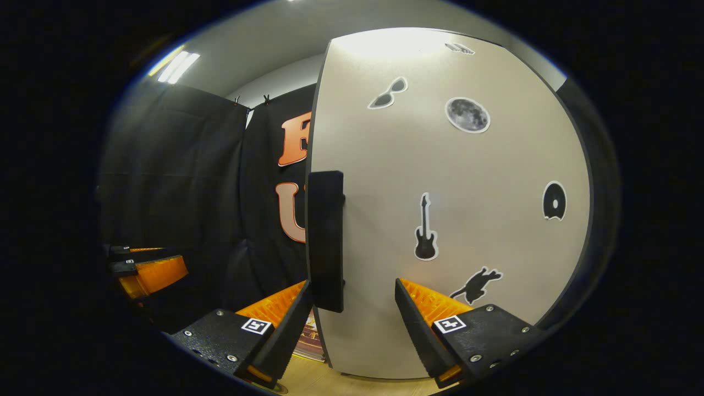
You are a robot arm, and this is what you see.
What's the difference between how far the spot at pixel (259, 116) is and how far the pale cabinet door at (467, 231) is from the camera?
72.2 cm
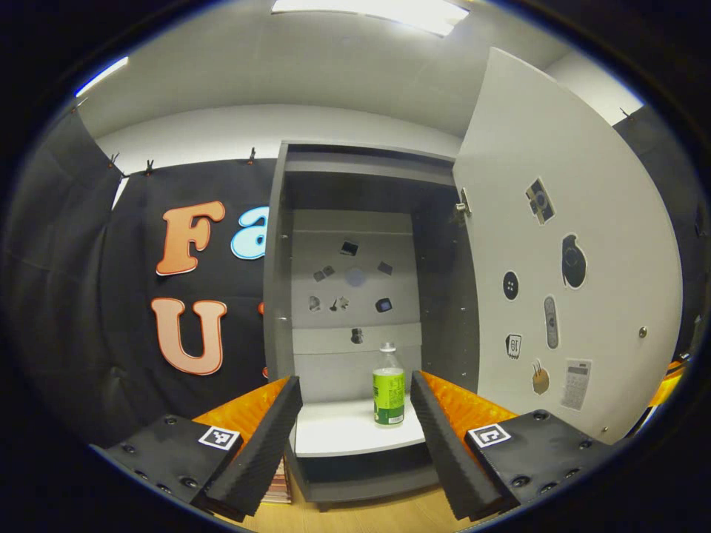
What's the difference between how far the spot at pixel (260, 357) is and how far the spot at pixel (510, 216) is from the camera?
32.0 cm
